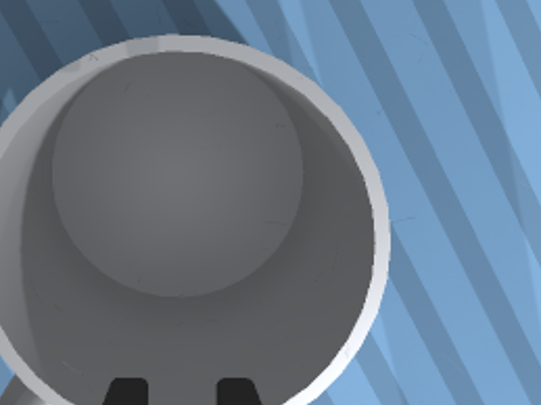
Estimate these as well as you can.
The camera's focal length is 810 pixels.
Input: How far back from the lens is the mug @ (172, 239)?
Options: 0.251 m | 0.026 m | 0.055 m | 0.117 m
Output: 0.251 m
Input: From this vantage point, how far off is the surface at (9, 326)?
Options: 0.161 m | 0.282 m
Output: 0.161 m
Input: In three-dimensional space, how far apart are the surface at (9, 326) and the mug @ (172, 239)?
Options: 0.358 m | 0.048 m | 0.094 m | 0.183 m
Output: 0.094 m
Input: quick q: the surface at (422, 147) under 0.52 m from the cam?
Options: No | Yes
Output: Yes
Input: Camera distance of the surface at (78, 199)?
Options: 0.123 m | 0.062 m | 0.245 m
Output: 0.245 m
